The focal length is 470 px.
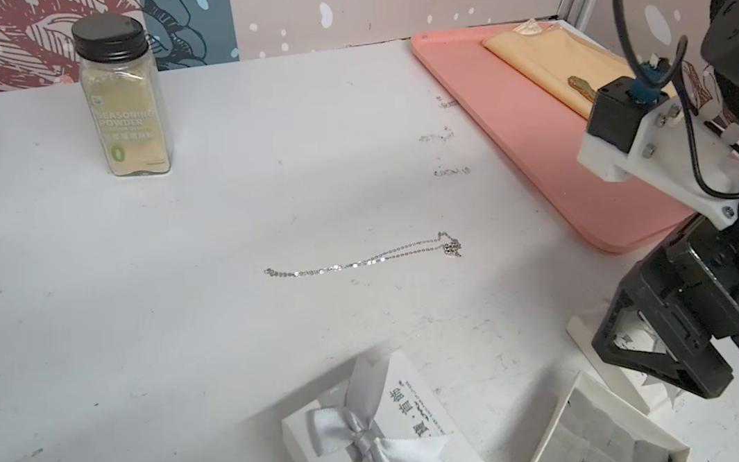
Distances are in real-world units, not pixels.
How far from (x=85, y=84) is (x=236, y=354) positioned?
204 mm

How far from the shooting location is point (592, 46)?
0.636 metres

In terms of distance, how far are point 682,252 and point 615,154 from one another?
0.065 metres

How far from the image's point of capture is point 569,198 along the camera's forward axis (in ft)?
1.411

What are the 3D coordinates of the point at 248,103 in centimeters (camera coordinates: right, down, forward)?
(-11.7, -12.0, 48.5)

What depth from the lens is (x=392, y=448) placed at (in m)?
0.231

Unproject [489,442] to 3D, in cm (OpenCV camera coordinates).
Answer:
(7.4, 12.0, 27.7)

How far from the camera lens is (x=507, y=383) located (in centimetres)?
30.3

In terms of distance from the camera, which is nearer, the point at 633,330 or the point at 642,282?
the point at 642,282

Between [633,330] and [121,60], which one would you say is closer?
[633,330]

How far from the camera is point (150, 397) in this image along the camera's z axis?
0.283m

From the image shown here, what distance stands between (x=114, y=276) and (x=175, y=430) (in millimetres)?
116

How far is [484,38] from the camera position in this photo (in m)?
0.638

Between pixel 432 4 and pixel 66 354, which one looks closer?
pixel 66 354

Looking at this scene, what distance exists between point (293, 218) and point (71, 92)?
0.254 m

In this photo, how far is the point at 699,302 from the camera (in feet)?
0.697

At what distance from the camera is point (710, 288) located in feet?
0.675
